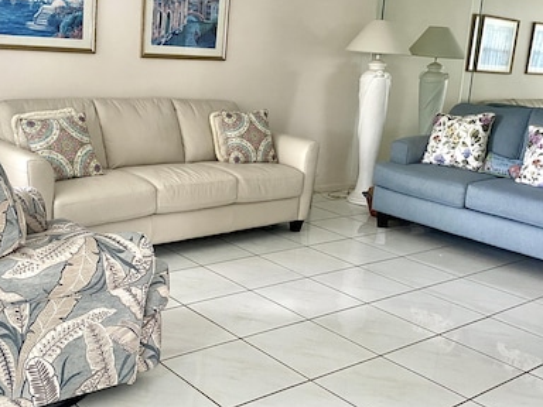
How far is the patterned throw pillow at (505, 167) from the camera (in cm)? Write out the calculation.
Edges: (485, 162), (518, 170)
Physical span ≈ 24.4 cm
Apparent span = √((518 - 485)² + (170 - 162)²) = 34 px
Focal length ≈ 670 px
Depth = focal length × physical span / apparent span = 670 × 24.4 / 34 = 480.8 cm
